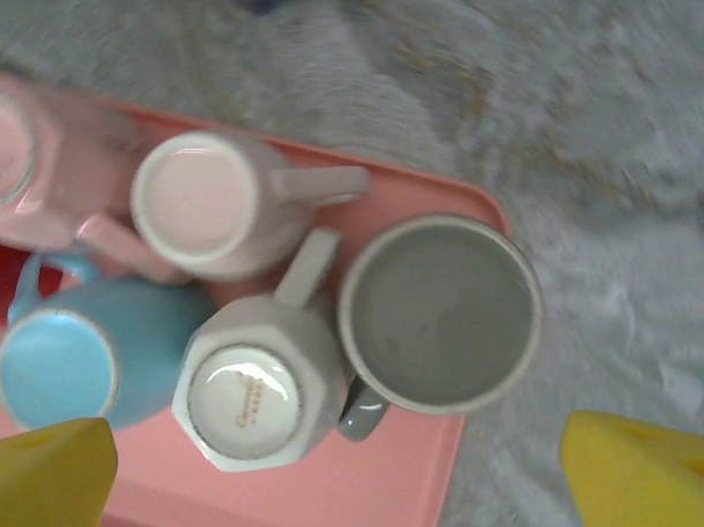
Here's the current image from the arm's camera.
If this photo were flipped vertically, which side of the light blue handle would the white mug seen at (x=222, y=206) appear on, right or left?
Answer:
right
If the robot visits the white mug first and then the light blue handle, which way does it travel between them, left or right?
Answer:
left
After exchanging the positions of the light blue handle and the white mug, would the camera see the white mug as the more distant of the two?
Answer:
yes
To bring the camera into contact with one of the white mug or the light blue handle, which needs less travel?
Answer:
the white mug
